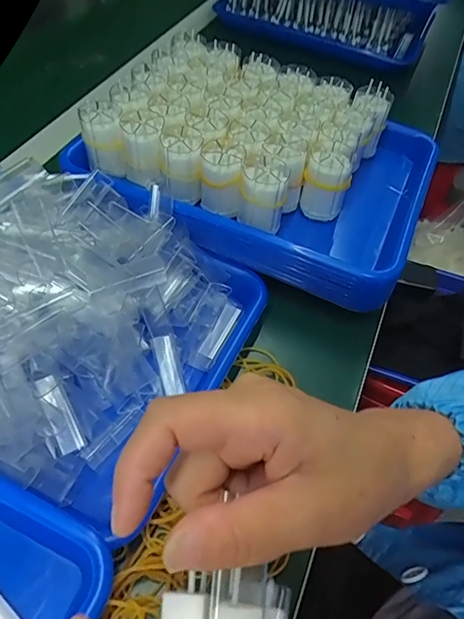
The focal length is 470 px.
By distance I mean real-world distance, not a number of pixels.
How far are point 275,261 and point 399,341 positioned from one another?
1.271 ft

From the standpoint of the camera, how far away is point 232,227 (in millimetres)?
400

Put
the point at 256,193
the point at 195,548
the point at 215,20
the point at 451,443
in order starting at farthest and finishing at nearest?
the point at 215,20, the point at 256,193, the point at 451,443, the point at 195,548

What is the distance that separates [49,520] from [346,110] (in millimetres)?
426

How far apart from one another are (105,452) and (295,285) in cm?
20.6

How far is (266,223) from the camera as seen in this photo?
414 mm

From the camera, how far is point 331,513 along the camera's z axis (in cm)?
17.5

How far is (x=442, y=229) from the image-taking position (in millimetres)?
1294

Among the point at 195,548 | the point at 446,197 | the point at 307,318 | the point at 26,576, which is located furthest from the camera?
the point at 446,197

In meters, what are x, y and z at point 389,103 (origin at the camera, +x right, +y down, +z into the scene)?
(0.159, -0.208, 0.474)

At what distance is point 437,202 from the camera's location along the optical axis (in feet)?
4.718

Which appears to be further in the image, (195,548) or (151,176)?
(151,176)

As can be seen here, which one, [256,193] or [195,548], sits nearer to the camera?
[195,548]

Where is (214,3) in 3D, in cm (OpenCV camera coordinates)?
(-2.9, -49.4, 75.8)

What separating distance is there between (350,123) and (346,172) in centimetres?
7.1

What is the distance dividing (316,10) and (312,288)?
0.555 metres

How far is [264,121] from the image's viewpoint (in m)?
0.440

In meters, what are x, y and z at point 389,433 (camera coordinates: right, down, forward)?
(0.069, 0.055, 0.207)

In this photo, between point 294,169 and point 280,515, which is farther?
point 294,169

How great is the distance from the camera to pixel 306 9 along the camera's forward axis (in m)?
0.730

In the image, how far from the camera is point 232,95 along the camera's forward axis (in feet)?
1.510

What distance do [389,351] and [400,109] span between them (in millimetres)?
414

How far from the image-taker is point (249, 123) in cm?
43.6
